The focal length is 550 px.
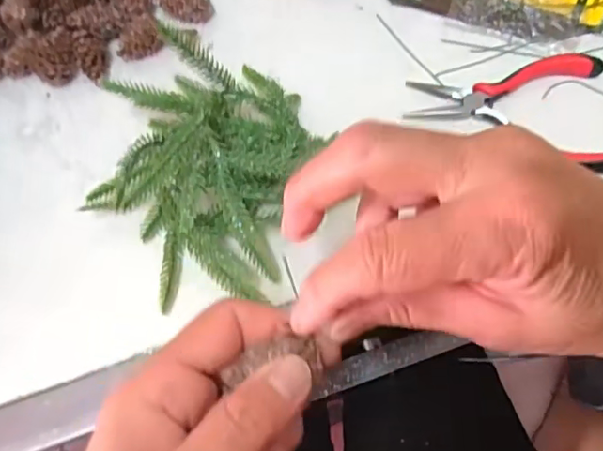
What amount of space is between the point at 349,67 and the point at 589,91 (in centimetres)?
16.0

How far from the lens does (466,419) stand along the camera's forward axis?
443mm

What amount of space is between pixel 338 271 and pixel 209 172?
154 mm

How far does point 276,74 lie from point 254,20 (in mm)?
53

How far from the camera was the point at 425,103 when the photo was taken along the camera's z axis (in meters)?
0.355

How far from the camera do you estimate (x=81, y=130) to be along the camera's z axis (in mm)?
369

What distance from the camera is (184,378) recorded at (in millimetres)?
187

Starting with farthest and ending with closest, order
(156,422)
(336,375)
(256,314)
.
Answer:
(336,375)
(256,314)
(156,422)

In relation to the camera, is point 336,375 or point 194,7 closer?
point 194,7

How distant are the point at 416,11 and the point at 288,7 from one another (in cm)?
9.3

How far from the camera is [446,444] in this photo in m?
0.434

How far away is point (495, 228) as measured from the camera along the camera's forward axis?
0.473 feet

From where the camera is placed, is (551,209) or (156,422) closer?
(551,209)

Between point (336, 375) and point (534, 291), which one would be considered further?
point (336, 375)

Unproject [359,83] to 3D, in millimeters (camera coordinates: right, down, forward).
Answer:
(39, -96, 372)

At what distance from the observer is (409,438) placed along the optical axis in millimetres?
456

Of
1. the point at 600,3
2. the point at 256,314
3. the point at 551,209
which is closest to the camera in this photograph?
the point at 551,209

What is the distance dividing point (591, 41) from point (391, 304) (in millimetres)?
293

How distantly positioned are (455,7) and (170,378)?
1.049 feet

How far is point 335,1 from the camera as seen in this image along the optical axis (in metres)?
0.400

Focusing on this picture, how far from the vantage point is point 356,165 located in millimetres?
163

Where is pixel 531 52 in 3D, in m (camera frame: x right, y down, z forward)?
(0.157, -0.119, 0.367)

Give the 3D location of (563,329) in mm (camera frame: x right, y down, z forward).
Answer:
(77, 31, 159)
